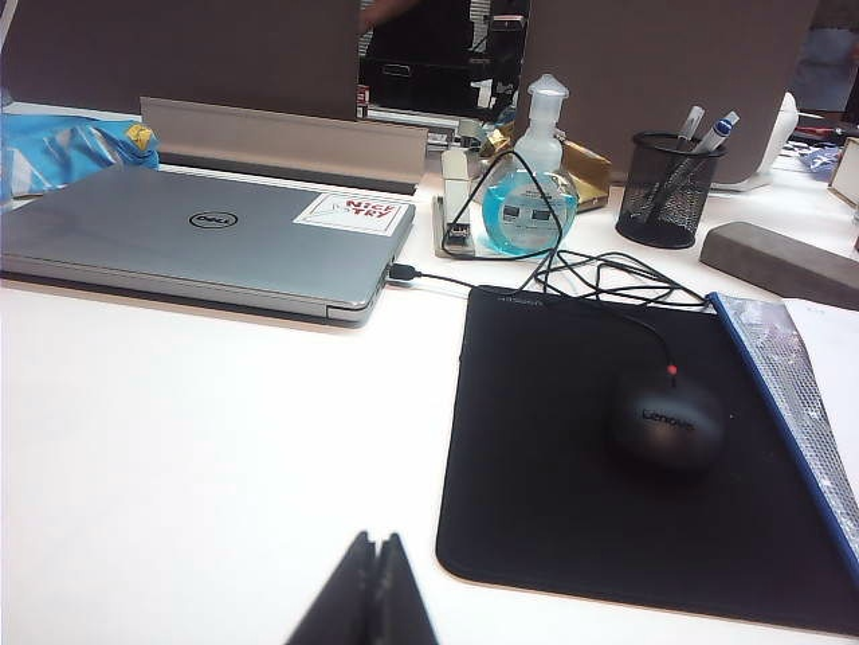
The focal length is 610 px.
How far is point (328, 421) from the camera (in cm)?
35.1
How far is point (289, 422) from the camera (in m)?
0.35
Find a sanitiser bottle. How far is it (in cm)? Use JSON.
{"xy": [530, 188], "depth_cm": 55.5}
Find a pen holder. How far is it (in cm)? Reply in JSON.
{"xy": [669, 188], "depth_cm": 62.7}
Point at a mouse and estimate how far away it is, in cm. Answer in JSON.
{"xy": [667, 423], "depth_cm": 32.9}
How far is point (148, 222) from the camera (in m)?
0.52
